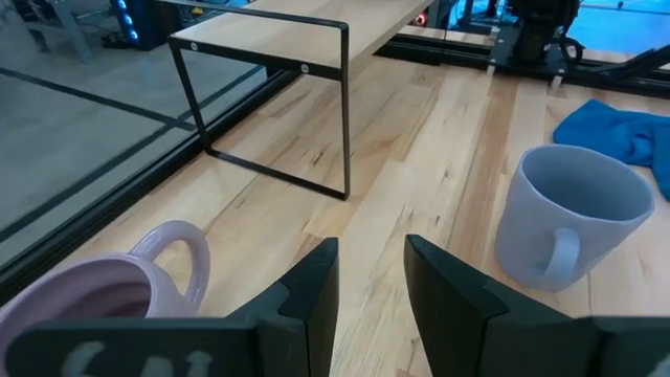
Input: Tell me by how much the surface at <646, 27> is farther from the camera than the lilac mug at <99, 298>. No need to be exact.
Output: 290 cm
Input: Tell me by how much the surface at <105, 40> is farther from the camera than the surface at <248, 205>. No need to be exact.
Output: 265 cm
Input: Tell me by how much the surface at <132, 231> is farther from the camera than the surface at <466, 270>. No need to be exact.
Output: 27 cm
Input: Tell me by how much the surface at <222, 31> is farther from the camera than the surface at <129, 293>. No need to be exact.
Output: 14 cm
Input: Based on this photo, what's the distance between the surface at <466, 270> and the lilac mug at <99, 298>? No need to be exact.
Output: 22 cm
